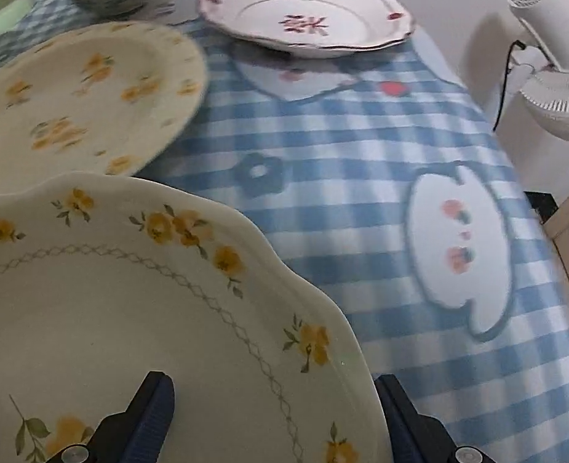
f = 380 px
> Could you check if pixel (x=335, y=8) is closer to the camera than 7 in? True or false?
false
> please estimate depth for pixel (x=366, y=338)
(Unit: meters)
0.162 m
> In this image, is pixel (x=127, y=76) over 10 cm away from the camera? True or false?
true
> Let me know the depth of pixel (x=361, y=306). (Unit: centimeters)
17.0 cm
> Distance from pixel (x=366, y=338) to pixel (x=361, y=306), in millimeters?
16 mm
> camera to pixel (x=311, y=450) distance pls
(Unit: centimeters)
9.7 cm
